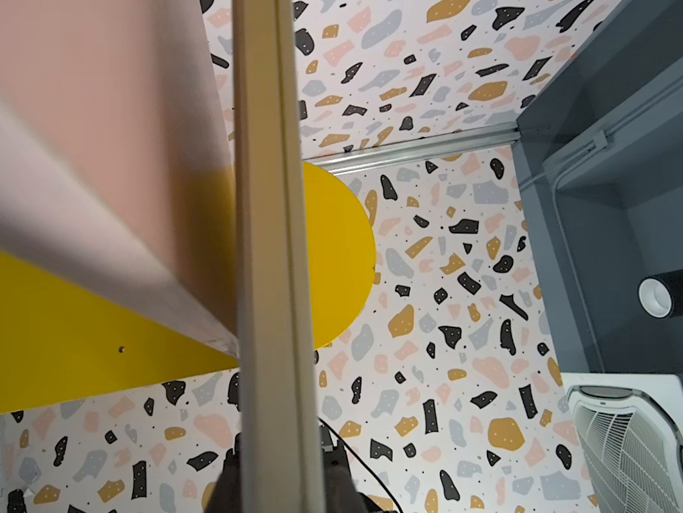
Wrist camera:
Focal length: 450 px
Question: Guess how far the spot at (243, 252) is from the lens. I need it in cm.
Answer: ~6.3cm

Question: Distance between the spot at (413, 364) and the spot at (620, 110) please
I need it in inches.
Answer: ~77.6in

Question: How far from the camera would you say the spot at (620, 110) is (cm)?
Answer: ~221.0cm

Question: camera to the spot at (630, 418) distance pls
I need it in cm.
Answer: ~206.5cm

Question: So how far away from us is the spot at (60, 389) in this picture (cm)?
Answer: ~40.2cm

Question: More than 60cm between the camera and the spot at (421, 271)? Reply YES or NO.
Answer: YES

